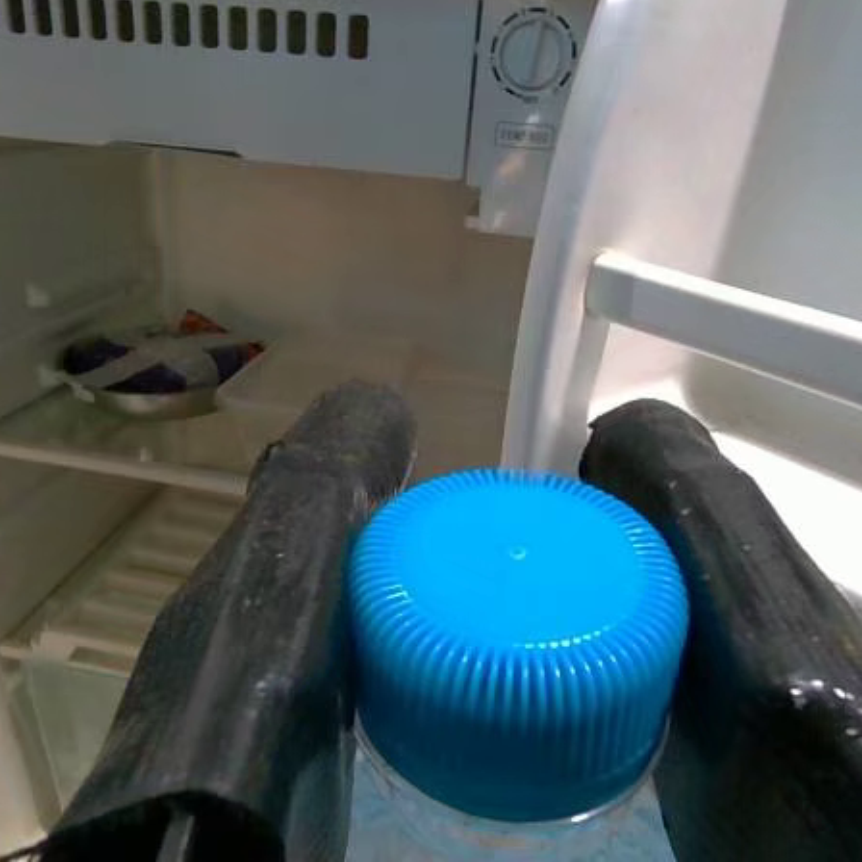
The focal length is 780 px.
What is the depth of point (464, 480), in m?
0.077
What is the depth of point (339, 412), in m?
0.086
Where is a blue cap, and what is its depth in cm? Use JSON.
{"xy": [514, 637], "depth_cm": 6.0}
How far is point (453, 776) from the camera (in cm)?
6.2
